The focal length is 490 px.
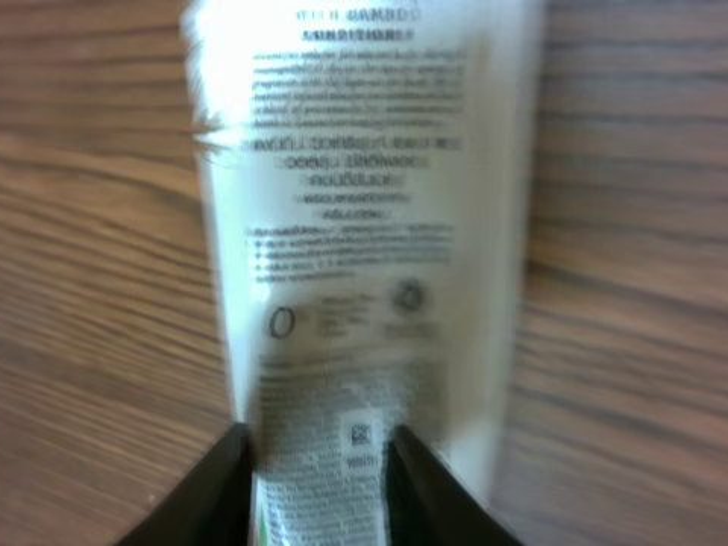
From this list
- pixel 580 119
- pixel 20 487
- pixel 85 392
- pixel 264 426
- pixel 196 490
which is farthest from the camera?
pixel 20 487

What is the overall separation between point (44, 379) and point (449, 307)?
153 mm

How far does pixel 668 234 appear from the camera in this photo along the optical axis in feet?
0.363

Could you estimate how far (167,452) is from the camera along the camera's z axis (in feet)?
0.533

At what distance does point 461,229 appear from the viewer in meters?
0.098

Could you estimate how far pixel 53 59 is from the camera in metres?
0.130

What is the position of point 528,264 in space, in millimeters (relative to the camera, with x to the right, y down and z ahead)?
(38, -2, 119)

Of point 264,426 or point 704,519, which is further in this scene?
point 704,519

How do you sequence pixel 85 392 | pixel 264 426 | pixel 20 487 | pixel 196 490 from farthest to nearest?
pixel 20 487
pixel 85 392
pixel 264 426
pixel 196 490

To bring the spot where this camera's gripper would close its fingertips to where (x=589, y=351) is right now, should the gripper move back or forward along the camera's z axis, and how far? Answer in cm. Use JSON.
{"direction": "forward", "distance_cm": 2.7}

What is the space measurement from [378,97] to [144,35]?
7.8 centimetres

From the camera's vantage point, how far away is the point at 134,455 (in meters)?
0.167

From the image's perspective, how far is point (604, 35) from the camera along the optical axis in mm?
103

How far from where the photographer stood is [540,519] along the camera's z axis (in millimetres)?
137

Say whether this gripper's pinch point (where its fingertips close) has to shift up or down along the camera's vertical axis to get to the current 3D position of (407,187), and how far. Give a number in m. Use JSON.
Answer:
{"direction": "up", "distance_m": 0.050}

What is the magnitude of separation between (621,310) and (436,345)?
5.0cm

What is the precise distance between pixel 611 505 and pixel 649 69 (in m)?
0.104

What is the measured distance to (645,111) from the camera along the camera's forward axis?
105 mm

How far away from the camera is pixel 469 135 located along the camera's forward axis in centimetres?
9.6

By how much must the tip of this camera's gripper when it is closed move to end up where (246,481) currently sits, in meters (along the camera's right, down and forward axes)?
(-0.012, 0.003, -0.008)

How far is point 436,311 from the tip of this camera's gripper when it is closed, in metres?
0.035

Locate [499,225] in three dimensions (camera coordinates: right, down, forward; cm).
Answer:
(3.0, -1.1, 11.3)

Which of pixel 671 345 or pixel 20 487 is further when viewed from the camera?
pixel 20 487

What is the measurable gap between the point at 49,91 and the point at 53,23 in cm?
1.9

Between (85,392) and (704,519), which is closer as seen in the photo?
(704,519)

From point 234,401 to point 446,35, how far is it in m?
0.116

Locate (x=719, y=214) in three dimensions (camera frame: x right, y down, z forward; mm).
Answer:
(72, -12, 107)
